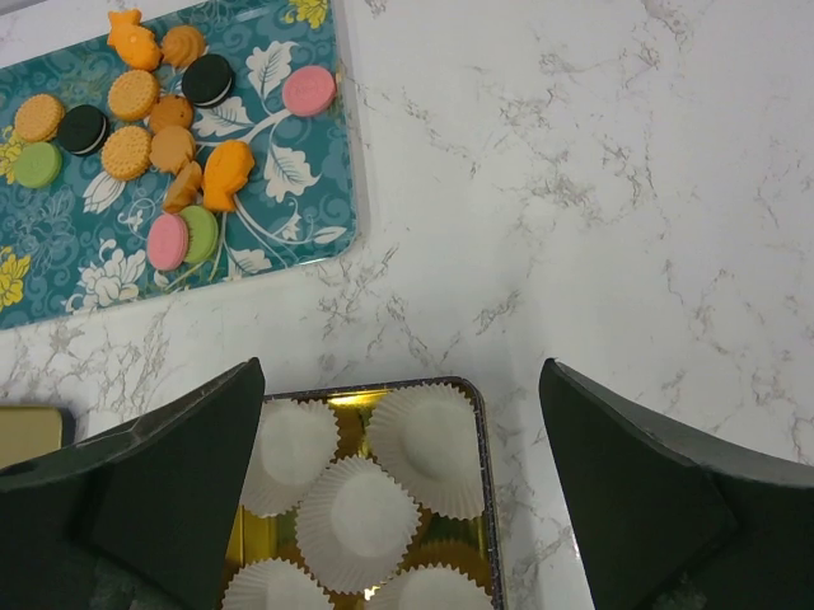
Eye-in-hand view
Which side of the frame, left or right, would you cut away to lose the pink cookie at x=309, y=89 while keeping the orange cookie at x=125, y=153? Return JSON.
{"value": "right"}
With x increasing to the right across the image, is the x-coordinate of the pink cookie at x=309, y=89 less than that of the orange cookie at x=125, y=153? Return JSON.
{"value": "no"}
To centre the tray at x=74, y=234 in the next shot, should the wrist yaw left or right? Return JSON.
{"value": "left"}
